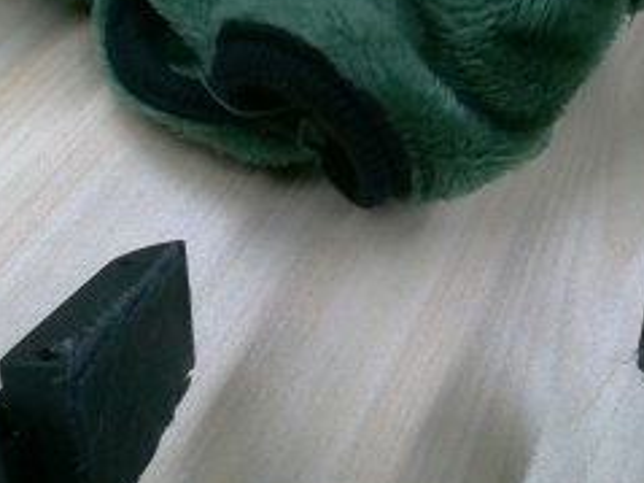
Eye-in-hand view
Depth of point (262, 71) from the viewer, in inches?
About 4.1 in
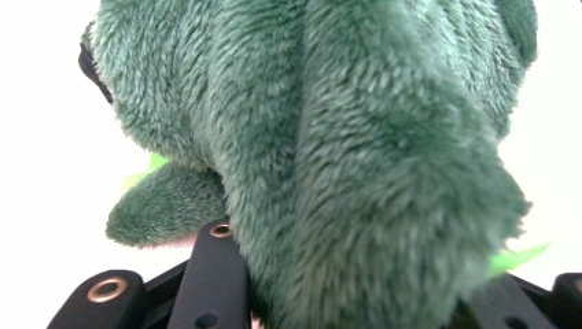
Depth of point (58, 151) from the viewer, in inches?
About 4.6 in
